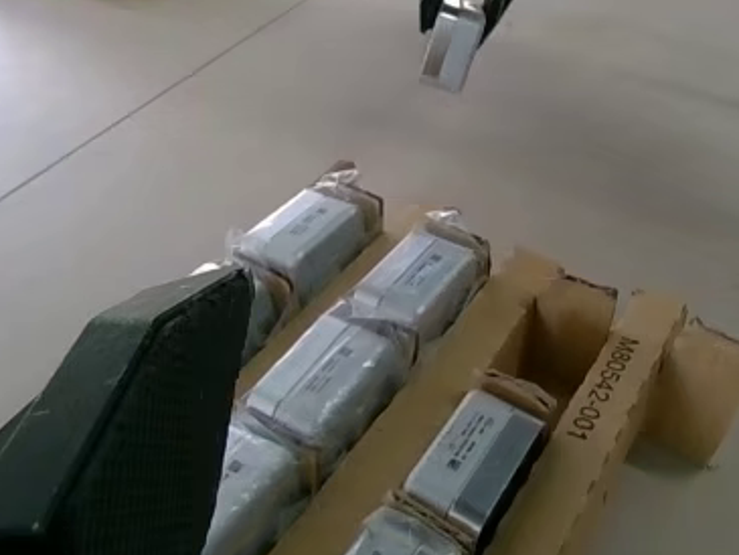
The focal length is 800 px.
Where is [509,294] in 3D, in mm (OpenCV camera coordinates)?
(44, 5, 249)

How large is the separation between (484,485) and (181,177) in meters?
0.223

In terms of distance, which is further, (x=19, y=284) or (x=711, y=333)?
(x=19, y=284)

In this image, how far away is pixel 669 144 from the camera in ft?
1.215

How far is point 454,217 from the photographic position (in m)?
0.258

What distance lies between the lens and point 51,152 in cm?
37.5

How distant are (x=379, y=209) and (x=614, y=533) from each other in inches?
5.02

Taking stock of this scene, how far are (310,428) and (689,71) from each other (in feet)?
1.072

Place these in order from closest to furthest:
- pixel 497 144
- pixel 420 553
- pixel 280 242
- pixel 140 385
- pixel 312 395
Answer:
1. pixel 140 385
2. pixel 420 553
3. pixel 312 395
4. pixel 280 242
5. pixel 497 144

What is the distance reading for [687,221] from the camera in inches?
12.96

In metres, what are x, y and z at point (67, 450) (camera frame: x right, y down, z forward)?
(-0.023, 0.013, 0.064)

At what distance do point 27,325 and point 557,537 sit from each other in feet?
0.666

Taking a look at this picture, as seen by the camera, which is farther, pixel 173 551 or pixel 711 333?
pixel 711 333

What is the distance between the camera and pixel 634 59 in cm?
43.0

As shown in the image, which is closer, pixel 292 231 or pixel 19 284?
pixel 292 231

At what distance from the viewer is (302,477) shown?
19.9 centimetres

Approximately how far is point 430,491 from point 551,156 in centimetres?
21.7

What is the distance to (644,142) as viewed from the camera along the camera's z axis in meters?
0.372

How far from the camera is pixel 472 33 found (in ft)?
1.209

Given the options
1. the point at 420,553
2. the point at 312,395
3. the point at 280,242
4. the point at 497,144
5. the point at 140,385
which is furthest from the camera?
the point at 497,144

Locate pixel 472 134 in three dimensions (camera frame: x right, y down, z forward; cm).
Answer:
(5.0, -6.9, 37.9)

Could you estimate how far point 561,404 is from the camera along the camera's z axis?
0.253 m

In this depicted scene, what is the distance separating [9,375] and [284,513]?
133 millimetres
